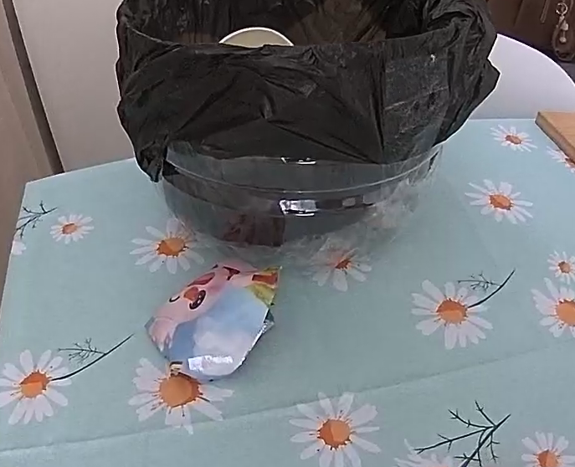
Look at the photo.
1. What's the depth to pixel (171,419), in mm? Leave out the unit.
299
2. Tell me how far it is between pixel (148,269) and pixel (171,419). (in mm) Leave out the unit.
136
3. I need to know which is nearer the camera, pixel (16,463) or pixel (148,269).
pixel (16,463)
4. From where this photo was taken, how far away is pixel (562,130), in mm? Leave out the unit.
548
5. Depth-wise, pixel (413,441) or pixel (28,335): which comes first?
pixel (413,441)
